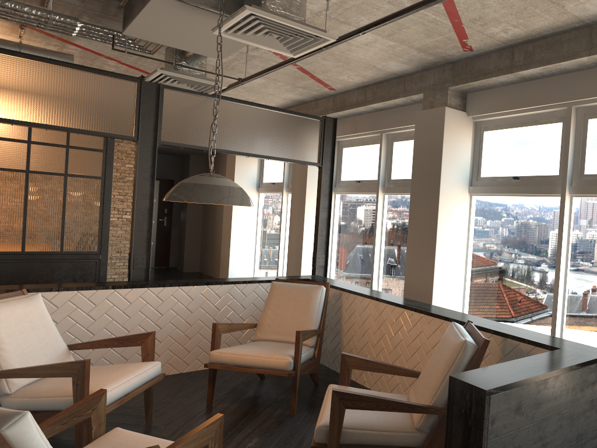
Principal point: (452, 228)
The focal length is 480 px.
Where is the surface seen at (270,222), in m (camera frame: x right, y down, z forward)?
(-3.31, -0.12, 8.80)

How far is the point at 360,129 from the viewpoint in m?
6.46

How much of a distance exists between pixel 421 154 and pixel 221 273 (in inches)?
233

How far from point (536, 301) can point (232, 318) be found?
9.60 feet

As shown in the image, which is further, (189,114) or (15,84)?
(189,114)

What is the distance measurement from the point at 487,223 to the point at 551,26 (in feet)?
6.54

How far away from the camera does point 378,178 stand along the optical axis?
6.25m

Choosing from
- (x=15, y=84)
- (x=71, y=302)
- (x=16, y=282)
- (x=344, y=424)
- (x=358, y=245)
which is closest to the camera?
(x=344, y=424)

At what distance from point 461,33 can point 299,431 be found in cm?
330

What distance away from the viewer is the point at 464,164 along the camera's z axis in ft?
16.4

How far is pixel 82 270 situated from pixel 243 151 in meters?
2.18

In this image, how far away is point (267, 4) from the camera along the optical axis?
10.1 ft

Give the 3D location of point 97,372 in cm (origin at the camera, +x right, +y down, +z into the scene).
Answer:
(-226, 91, 309)

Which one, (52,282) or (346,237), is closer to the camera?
(52,282)

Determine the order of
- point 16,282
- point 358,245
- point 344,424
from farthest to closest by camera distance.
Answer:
point 358,245, point 16,282, point 344,424

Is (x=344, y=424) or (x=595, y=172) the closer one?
(x=344, y=424)

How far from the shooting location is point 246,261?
9.06 meters

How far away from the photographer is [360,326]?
14.7 feet

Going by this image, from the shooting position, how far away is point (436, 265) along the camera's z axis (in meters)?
4.83

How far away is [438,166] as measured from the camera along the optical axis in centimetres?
482

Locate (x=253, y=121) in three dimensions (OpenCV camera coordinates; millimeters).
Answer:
(-2250, -1213, 5489)

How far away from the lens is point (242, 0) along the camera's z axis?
341 cm

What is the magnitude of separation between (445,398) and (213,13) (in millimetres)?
2967
